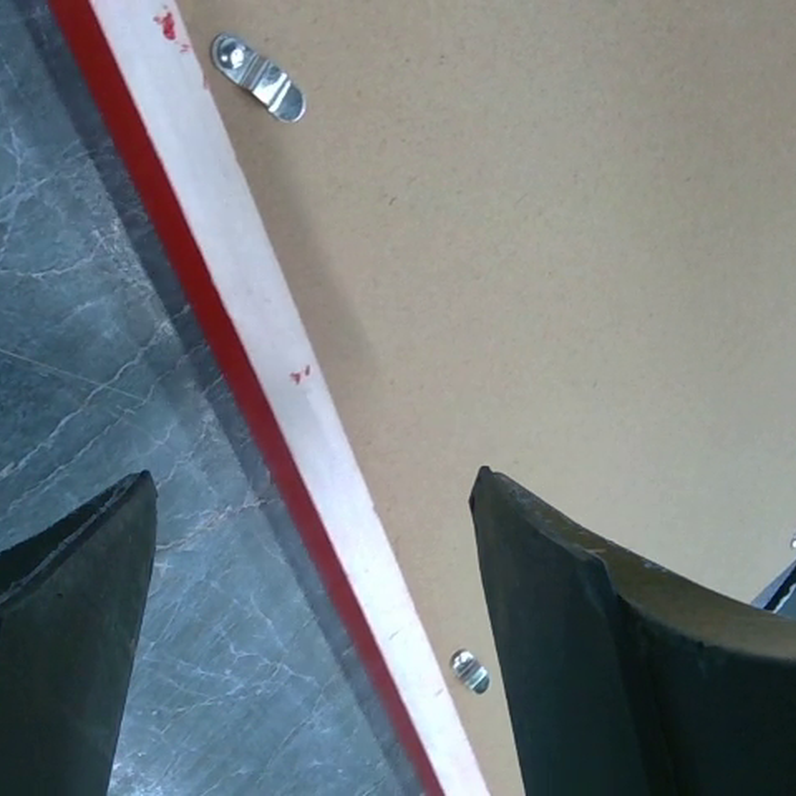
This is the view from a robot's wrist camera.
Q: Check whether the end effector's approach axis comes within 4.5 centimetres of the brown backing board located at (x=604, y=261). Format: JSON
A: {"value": false}
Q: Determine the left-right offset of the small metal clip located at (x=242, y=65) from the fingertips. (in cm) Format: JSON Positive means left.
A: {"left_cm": 1.5}
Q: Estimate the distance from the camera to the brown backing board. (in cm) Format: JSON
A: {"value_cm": 22.7}
